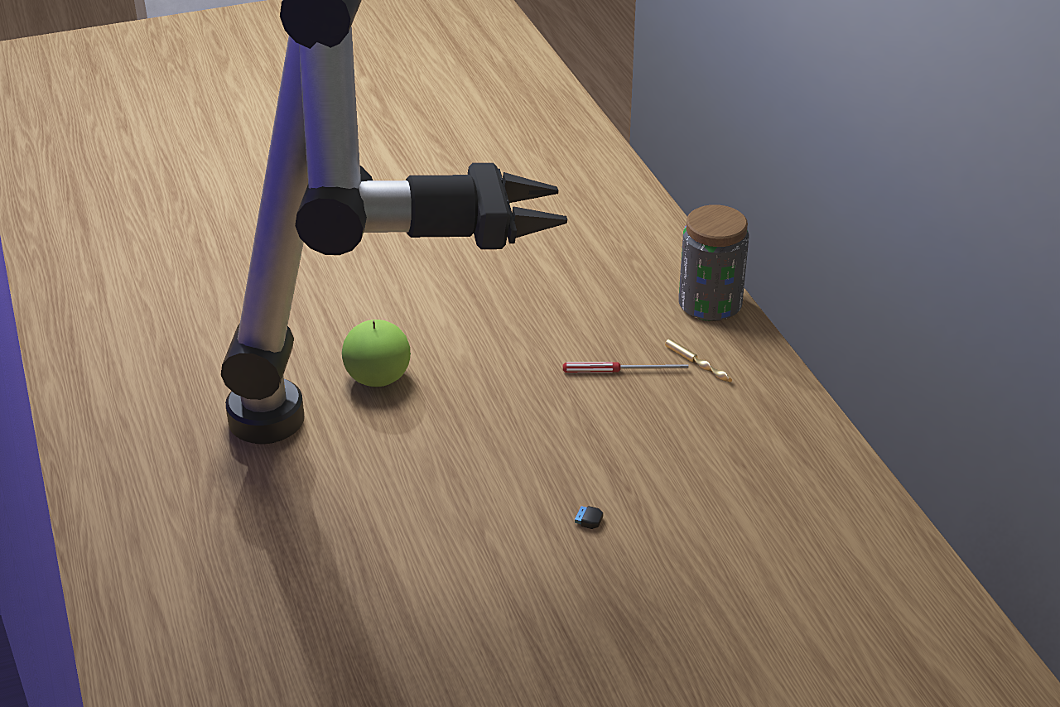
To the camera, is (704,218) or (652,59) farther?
(652,59)

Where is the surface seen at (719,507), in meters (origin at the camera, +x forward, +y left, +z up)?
(1.705, -0.203, -0.166)

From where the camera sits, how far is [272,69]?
248.5 cm

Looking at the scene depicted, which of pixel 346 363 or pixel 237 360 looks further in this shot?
pixel 346 363

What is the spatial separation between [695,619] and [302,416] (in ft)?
1.698

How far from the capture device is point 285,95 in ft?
5.022

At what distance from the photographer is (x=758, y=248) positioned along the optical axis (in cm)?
266.2

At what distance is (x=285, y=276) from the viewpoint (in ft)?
5.456

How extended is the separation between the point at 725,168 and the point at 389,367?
1.075 metres

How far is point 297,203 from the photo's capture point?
1604 millimetres

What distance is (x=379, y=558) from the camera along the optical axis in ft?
5.401

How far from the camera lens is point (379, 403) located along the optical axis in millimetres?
1843

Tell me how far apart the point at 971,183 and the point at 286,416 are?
2.981ft

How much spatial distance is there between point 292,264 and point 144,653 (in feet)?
1.382

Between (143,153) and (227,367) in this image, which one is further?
(143,153)

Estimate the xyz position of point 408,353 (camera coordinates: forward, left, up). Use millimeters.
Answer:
(1848, 141, 0)

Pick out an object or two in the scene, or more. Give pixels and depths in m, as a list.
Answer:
- screwdriver [608, 367]: 1.879 m

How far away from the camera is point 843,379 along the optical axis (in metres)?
2.465
